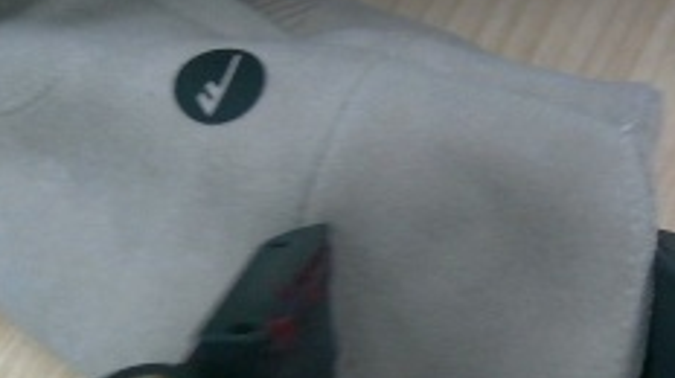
* **true width of the dark round tick logo:** 15 millimetres
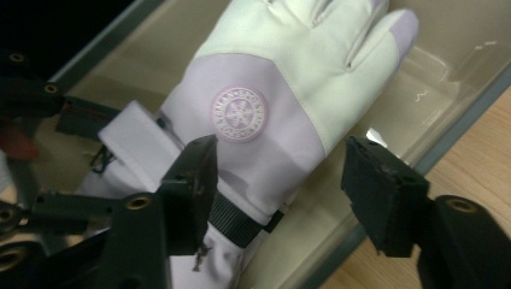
* **true width of the round snowflake badge:** 28 millimetres
